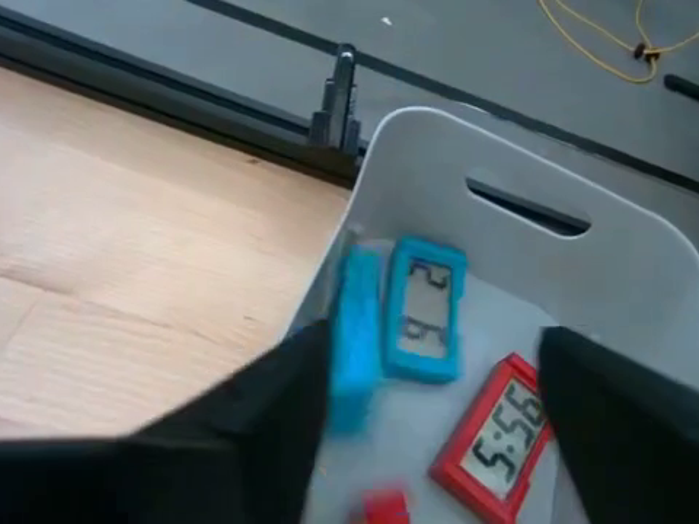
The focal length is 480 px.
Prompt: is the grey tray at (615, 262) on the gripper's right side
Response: Yes.

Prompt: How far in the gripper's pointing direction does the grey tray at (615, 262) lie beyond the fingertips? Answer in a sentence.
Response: Projected onto the approach axis, the distance from the fingertips to the grey tray at (615, 262) comes to 0.092 metres.

